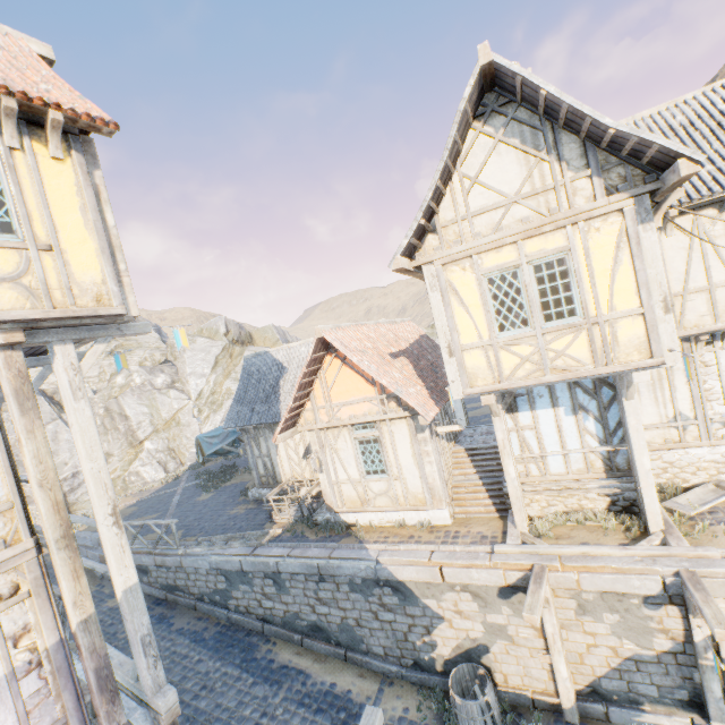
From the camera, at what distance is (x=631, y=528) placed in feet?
27.5

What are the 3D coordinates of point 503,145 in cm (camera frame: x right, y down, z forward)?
(272, -419, 700)

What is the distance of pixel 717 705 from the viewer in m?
6.70

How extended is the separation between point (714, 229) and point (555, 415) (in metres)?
5.48

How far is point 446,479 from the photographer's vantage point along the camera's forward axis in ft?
36.2

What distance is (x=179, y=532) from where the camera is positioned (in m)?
14.5

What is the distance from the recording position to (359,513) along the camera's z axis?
11617 mm

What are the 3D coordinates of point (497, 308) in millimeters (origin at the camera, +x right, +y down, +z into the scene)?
(2792, -1110, 7477)

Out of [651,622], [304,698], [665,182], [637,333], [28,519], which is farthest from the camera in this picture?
[304,698]

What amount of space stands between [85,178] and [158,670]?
7.84 metres

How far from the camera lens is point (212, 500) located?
57.7ft

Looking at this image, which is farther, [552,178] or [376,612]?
[376,612]

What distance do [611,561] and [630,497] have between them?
7.11 ft

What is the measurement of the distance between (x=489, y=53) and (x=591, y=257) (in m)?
3.93

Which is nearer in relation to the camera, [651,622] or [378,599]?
[651,622]

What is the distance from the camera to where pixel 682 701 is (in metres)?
7.11

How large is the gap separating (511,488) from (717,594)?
379 centimetres

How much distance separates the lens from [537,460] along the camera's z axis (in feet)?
31.3

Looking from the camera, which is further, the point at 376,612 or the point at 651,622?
the point at 376,612

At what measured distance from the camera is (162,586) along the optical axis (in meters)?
13.2

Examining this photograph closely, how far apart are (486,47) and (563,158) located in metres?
2.29

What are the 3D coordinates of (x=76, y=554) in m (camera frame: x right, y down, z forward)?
(-4.08, 2.74, 5.17)

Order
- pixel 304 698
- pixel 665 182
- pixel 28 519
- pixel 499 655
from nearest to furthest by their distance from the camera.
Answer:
pixel 28 519
pixel 665 182
pixel 499 655
pixel 304 698
